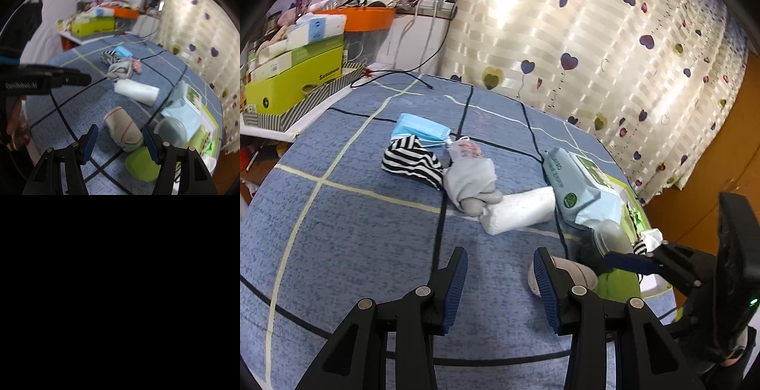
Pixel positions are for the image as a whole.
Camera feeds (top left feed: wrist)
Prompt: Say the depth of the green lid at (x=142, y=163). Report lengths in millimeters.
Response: roughly 102 mm

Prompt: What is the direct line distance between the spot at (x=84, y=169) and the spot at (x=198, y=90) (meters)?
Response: roughly 0.491 m

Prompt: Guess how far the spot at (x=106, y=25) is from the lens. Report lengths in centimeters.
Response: roughly 46.9 cm

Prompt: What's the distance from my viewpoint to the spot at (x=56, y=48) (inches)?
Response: roughly 30.0 in

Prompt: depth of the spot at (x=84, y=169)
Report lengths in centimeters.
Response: roughly 12.7 cm

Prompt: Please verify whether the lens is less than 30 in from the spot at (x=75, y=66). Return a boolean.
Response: true

